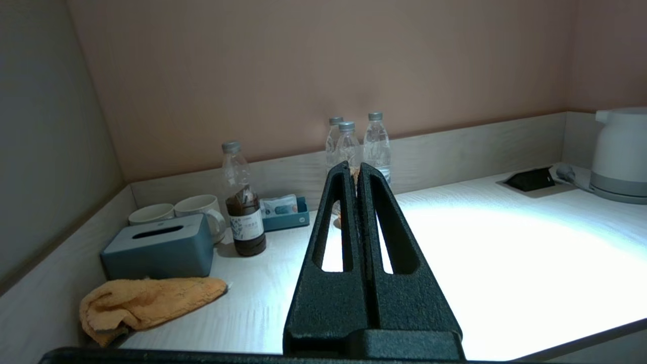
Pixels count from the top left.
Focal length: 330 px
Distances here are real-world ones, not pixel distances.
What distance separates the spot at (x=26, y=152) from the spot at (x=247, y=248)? Approximately 36.8 centimetres.
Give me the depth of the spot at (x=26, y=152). It's about 43.3 centimetres away.
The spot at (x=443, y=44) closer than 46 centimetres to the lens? no
